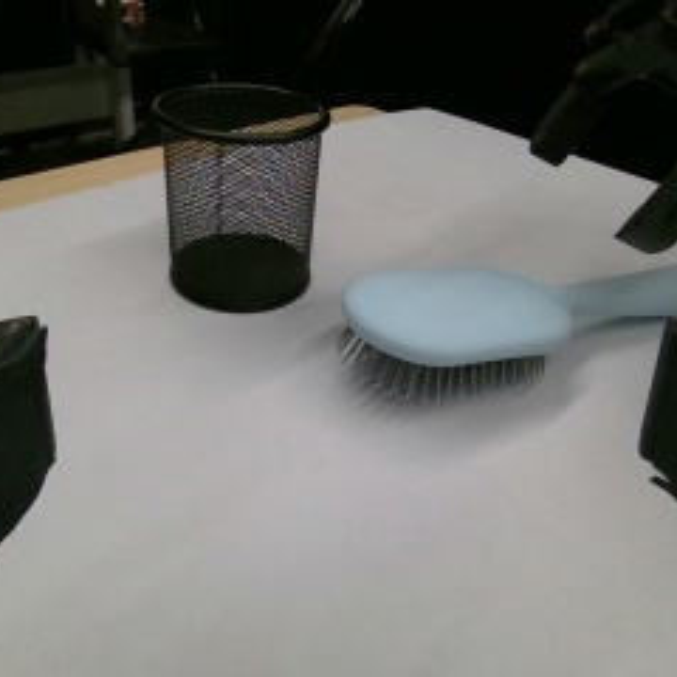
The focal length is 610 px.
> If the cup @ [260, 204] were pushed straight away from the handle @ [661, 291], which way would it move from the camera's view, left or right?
left
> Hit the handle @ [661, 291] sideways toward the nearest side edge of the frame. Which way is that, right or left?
right
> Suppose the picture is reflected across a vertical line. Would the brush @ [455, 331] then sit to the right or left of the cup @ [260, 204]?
left
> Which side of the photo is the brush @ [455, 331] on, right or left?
right
